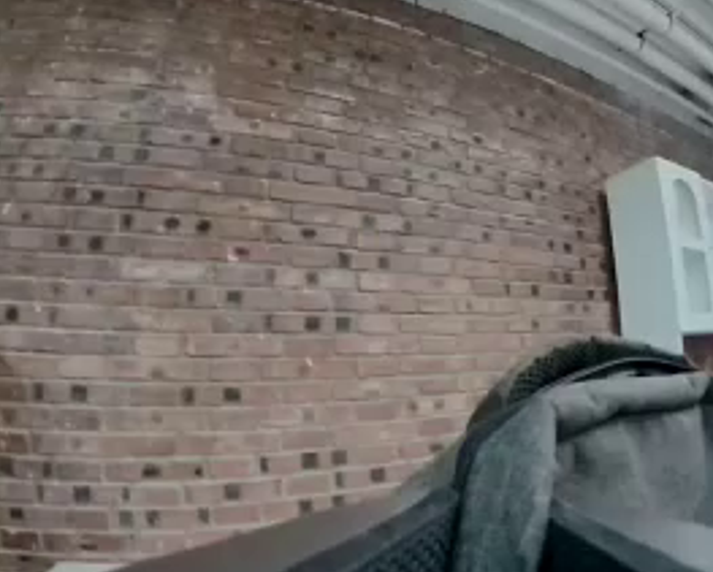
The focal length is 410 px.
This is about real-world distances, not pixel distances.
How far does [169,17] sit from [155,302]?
876mm

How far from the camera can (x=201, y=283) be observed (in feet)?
3.51

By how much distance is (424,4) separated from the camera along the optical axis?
4.770 feet

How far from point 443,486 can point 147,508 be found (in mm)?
1097

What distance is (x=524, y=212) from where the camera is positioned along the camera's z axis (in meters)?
1.38

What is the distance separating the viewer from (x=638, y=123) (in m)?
1.72

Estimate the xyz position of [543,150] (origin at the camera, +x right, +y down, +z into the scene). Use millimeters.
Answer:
(719, -555, 1461)

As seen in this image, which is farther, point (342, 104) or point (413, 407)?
point (342, 104)

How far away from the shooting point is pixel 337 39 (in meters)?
1.32

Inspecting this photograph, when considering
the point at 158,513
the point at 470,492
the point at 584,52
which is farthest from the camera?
the point at 584,52

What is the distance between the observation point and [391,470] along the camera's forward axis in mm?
1084

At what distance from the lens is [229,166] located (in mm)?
1143

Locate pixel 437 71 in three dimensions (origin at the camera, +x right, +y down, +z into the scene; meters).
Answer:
(0.264, -0.797, 1.400)

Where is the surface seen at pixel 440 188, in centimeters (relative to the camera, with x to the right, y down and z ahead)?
(26.3, -32.1, 129.8)

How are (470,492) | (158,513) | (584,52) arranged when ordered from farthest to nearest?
(584,52), (158,513), (470,492)

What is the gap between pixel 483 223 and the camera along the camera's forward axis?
51.88 inches

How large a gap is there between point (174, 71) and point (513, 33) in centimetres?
134.3

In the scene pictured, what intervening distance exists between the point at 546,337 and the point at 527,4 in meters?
1.34

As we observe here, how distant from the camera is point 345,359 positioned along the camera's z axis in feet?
3.67

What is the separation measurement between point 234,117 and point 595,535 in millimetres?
1291

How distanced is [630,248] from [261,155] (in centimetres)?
132.2

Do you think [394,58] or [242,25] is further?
[394,58]

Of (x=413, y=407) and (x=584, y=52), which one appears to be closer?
(x=413, y=407)
